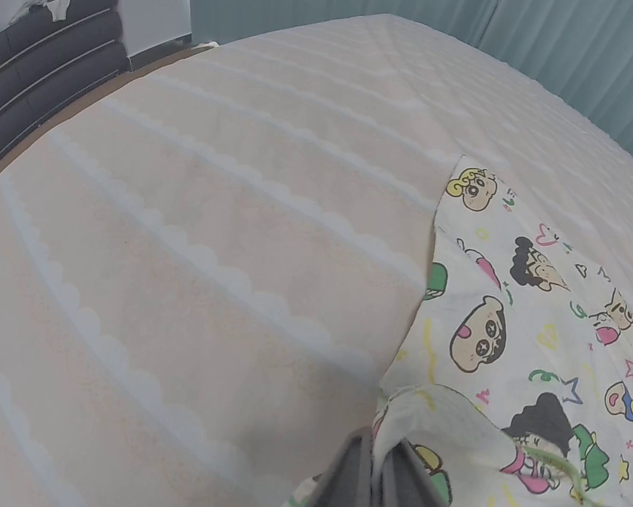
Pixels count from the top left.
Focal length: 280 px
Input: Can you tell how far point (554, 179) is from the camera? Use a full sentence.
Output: Looking through the camera, point (554, 179) is about 29.2 cm away.
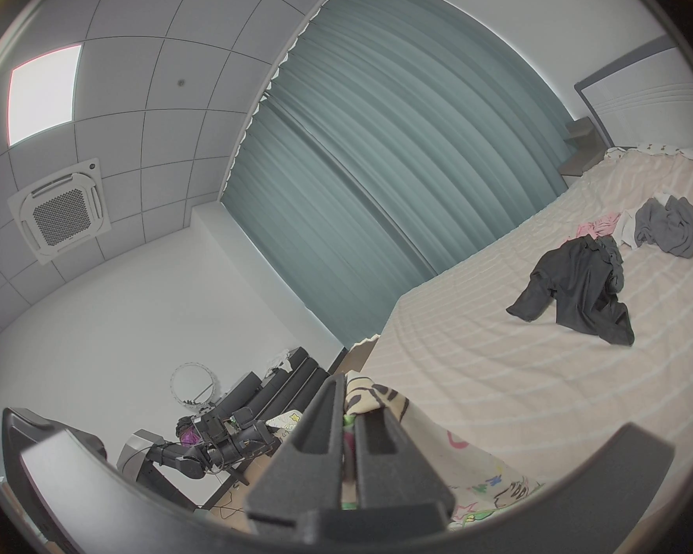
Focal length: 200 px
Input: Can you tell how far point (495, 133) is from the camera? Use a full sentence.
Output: Looking through the camera, point (495, 133) is about 103.7 cm away.
